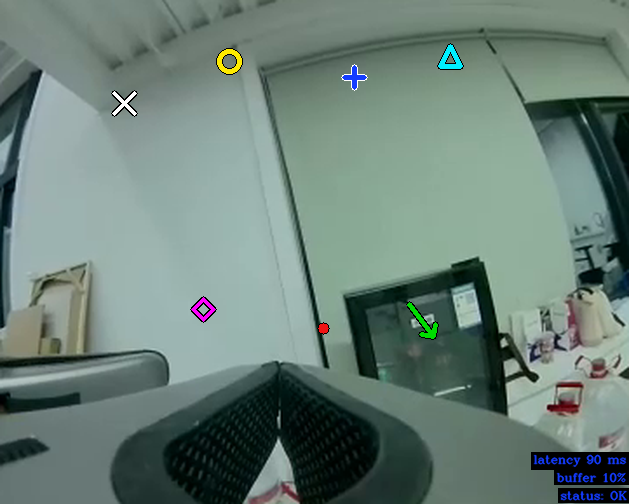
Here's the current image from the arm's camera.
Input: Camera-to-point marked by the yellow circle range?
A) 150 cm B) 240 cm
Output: A
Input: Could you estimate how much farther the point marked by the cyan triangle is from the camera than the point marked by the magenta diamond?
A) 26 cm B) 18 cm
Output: A
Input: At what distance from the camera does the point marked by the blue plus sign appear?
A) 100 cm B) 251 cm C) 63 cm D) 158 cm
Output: D
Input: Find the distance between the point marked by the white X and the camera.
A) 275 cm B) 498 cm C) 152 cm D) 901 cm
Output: C
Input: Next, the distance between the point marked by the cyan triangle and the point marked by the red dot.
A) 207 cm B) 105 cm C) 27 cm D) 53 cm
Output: A
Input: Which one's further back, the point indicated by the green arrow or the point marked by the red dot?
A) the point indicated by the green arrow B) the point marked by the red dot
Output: B
